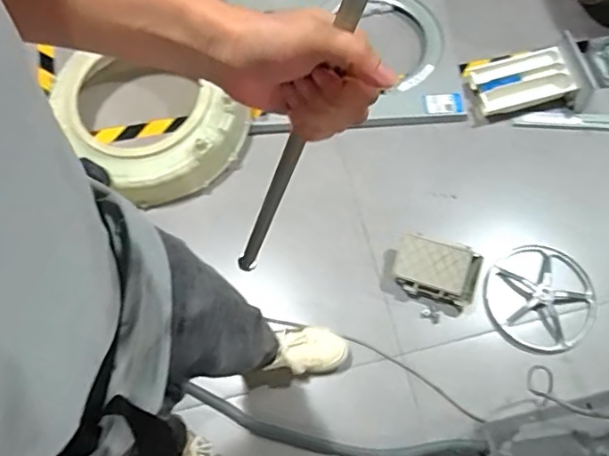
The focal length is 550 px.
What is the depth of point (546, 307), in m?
1.360
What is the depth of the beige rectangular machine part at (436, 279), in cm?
137.5
